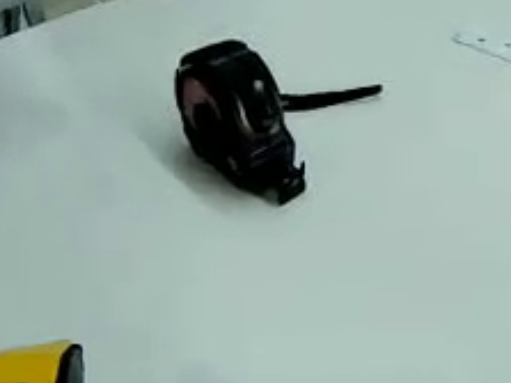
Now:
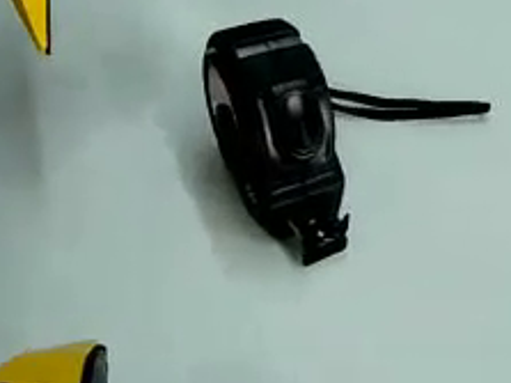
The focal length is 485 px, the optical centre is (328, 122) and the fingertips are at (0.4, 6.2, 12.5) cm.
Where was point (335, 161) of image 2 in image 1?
[286, 130]
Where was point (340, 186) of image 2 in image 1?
[291, 148]
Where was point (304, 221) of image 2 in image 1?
[272, 175]
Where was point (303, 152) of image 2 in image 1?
[267, 123]
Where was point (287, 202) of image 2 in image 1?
[261, 161]
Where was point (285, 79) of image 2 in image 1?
[246, 75]
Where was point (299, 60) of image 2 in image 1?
[254, 62]
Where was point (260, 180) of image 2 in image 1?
[238, 150]
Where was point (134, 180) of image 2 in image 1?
[129, 175]
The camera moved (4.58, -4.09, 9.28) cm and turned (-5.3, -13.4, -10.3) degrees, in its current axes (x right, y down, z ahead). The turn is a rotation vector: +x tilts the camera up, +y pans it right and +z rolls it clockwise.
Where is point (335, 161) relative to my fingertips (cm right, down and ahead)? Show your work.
Match in image 1: (286, 130)
Lens distortion: small
Without the rotation = (286, 130) rotated by (5.3, 13.4, 10.3) degrees = (403, 88)
Parallax in y = 88 − 161 = -73 px
Pixels from centre = 88 − 122 = -34 px
Depth = (focal length × move down − pixels from centre × move ahead) ÷ parallax = (485 × (-4.09) − (-34) × 9.28) ÷ (-73) = (-1983.65 − (-315.52)) ÷ (-73) = -1668.13 ÷ (-73) = 22.9 cm
Right of the camera = (x − centre x) × depth ÷ focal length = (335 − 328) × 22.9 ÷ 485 = 0.3 cm
Down from the camera = (y − centre y) × depth ÷ focal length = (161 − 122) × 22.9 ÷ 485 = 1.8 cm
Offset = (right, down, depth) − fingertips = (0.3, 1.8, 22.9) − (0.4, 6.2, 12.5) = (-0.1, -4.4, 10.4) cm
Between the fingers? no
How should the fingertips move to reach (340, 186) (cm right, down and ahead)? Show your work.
Match in image 1: (291, 148)
Lens distortion: small
Without the rotation = (291, 148) rotated by (5.3, 13.4, 10.3) degrees = (405, 106)
Parallax in y = 106 − 186 = -80 px
Pixels from centre = 106 − 122 = -16 px
Depth = (focal length × move down − pixels from centre × move ahead) ÷ parallax = (485 × (-4.09) − (-16) × 9.28) ÷ (-80) = (-1983.65 − (-148.48)) ÷ (-80) = -1835.17 ÷ (-80) = 22.9 cm
Right of the camera = (x − centre x) × depth ÷ focal length = (340 − 328) × 22.9 ÷ 485 = 0.6 cm
Down from the camera = (y − centre y) × depth ÷ focal length = (186 − 122) × 22.9 ÷ 485 = 3.0 cm
Offset = (right, down, depth) − fingertips = (0.6, 3.0, 22.9) − (0.4, 6.2, 12.5) = (0.2, -3.2, 10.4) cm
Between the fingers? no
